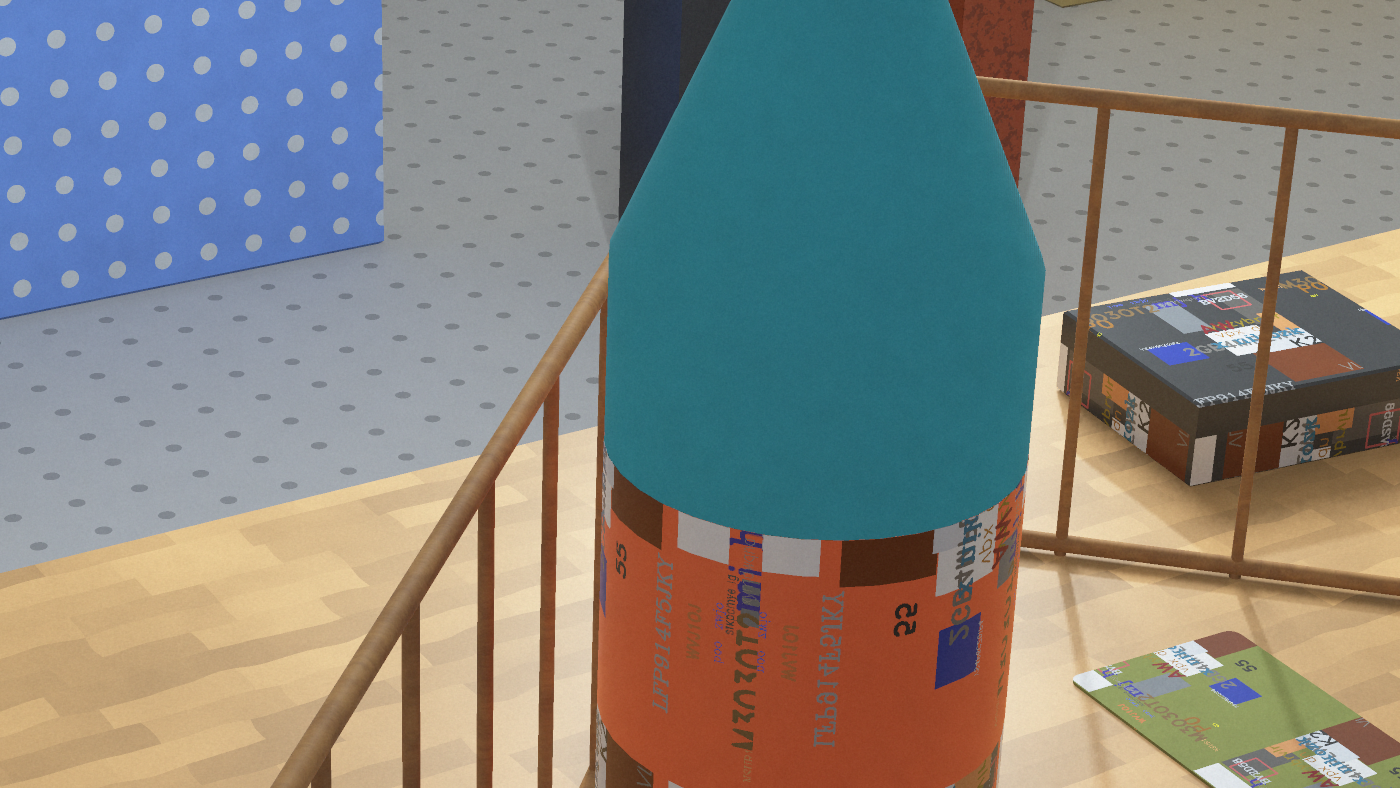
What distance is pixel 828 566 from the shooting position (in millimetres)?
507

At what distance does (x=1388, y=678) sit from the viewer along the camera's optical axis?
767 millimetres

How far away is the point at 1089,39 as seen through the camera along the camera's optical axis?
386.3 centimetres

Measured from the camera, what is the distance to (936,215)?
49.3 cm

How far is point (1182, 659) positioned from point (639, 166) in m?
2.282

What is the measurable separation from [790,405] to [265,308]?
8.358 ft

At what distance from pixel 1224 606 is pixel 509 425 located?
0.288 meters

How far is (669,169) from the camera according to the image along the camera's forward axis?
0.506m

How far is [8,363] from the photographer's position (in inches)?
112.70

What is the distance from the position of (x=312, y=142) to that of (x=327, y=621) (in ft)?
7.656

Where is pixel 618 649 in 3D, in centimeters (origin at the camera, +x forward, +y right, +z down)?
(53.8, -1.5, 4.6)

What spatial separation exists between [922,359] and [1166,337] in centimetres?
41.1

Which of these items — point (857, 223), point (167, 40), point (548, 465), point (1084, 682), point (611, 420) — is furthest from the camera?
point (167, 40)

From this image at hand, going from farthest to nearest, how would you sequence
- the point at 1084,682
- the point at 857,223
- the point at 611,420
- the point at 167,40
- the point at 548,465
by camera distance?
the point at 167,40 > the point at 1084,682 > the point at 548,465 > the point at 611,420 > the point at 857,223

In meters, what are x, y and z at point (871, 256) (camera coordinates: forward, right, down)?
(0.489, 0.028, -0.022)

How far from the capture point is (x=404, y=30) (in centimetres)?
379.6

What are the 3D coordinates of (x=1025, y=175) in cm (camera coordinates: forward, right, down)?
(341.3, 36.9, -24.8)

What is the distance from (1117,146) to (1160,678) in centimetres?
279.6

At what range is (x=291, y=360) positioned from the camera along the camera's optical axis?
289.2 centimetres

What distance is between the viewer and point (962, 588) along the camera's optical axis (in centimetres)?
51.9

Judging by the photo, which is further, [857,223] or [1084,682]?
[1084,682]

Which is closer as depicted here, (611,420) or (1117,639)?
(611,420)
